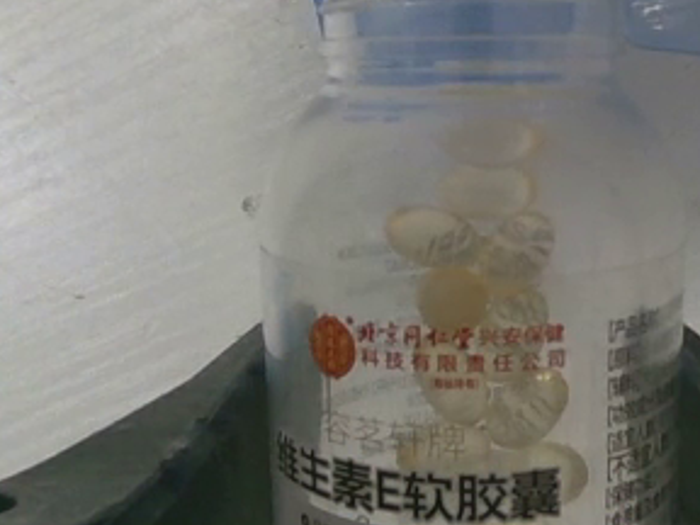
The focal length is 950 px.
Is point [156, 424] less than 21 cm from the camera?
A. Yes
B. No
A. Yes
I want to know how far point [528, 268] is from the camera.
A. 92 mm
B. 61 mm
A. 92 mm
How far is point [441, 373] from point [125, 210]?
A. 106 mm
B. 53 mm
A. 106 mm
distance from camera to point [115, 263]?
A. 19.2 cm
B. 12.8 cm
A. 19.2 cm
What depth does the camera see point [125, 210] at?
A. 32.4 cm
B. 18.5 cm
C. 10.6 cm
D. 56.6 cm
B. 18.5 cm
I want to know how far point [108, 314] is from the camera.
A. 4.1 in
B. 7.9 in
B. 7.9 in
